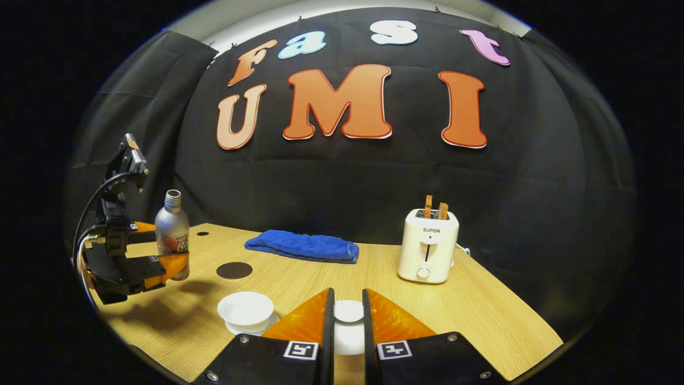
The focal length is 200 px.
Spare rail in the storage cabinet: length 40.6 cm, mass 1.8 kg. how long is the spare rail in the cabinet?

The spare rail is 40.6 cm long.

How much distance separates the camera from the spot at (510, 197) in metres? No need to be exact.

0.43 m

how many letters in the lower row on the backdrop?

There are three letters in the lower row.

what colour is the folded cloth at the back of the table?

bright blue

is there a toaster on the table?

Yes, there's a toaster on the right side of the table.

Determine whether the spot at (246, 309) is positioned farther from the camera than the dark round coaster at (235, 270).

no

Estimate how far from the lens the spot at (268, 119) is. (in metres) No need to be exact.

0.65 m

